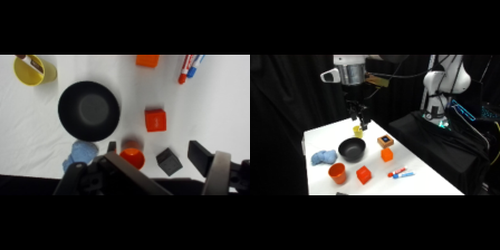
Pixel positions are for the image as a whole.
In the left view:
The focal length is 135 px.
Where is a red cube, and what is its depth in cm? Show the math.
Pixel: (155, 120)
Opposite edges: (145, 119), (165, 119)
Size in the image = 165 - 145 = 20 px
True size ≈ 5.8 cm
Distance = focal length × true size / size in the image = 135 × 5.8 / 20 = 39.1 cm
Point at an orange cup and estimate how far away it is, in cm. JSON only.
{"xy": [132, 157], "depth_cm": 46.0}
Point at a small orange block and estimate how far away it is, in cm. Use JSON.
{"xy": [147, 60], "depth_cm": 37.0}
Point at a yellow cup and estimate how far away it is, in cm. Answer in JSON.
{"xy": [35, 69], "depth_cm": 36.6}
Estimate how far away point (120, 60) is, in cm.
40.1
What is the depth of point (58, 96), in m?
0.437
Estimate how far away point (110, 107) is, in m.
0.434
